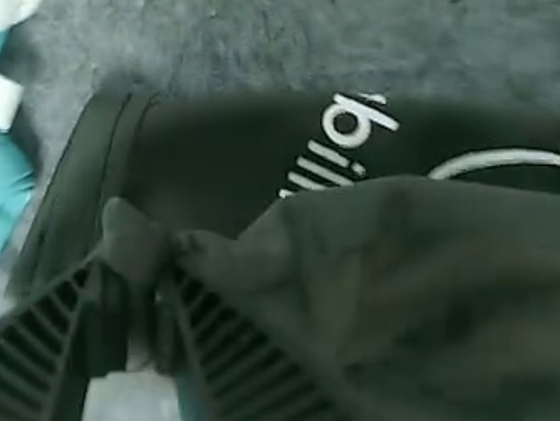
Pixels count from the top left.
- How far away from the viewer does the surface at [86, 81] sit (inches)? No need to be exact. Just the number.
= 9
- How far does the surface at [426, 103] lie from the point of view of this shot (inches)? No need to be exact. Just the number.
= 9
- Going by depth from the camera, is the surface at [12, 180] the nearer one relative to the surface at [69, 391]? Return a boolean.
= false
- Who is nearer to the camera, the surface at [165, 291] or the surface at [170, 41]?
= surface at [165, 291]
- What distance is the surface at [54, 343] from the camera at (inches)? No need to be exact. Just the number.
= 4
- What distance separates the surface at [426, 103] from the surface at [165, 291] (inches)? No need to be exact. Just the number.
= 5
